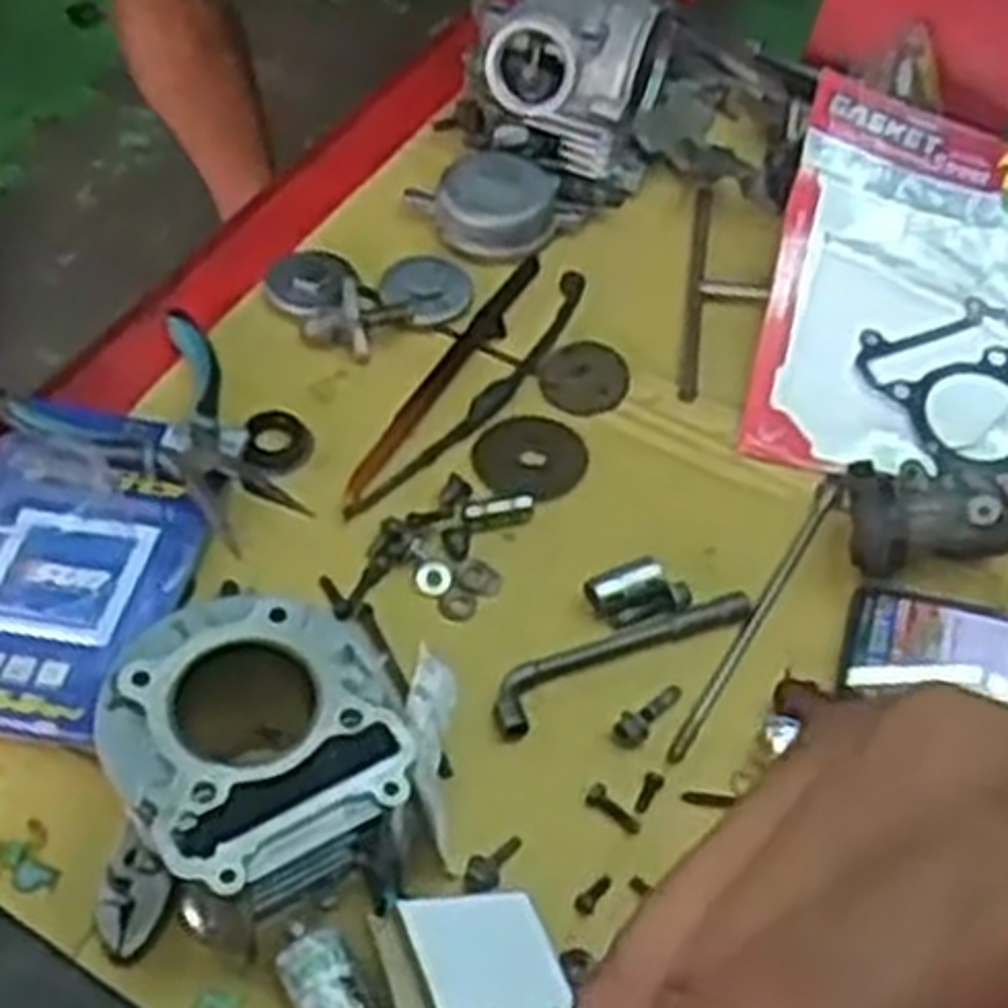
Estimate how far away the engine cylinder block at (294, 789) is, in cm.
71.5
